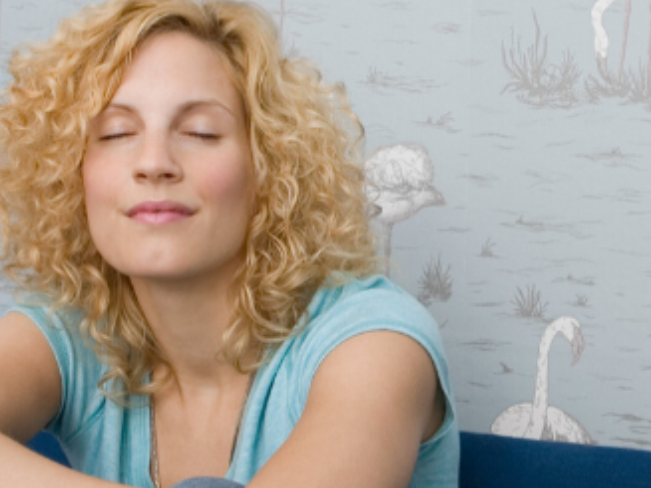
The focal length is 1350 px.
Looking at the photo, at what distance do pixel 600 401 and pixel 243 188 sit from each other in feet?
1.73

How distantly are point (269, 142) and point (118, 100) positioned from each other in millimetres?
149

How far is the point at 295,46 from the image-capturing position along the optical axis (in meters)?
1.77

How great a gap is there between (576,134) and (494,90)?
0.38ft

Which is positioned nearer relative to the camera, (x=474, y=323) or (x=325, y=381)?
(x=325, y=381)

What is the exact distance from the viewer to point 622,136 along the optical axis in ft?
5.12

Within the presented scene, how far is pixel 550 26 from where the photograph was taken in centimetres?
160

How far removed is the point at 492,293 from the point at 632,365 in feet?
0.63

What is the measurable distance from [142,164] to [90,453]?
13.5 inches

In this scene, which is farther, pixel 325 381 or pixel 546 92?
pixel 546 92

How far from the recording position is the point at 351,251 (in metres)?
1.41

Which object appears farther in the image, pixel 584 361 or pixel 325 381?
pixel 584 361

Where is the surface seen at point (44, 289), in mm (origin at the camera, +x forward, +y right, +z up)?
(1486, -292, -50)

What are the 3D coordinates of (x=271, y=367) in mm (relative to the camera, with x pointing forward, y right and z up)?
(1353, -51, -123)

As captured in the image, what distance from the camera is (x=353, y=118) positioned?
1.57 m

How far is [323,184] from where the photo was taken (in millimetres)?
1405

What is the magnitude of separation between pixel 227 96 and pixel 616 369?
1.85 feet

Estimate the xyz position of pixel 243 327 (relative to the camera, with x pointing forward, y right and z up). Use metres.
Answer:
(1.36, -0.08, -0.08)

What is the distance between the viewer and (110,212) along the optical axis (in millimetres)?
1352

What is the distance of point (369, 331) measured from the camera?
1.23 m

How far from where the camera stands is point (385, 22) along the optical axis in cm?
171
